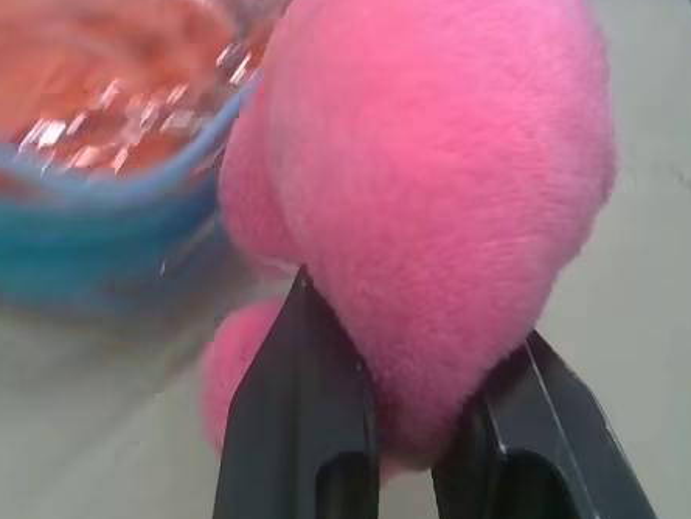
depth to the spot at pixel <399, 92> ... 6.4 centimeters
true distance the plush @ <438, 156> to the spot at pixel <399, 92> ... 0.9 centimeters
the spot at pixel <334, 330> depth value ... 6.5 centimeters
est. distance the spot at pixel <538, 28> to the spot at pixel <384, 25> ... 1.7 centimeters
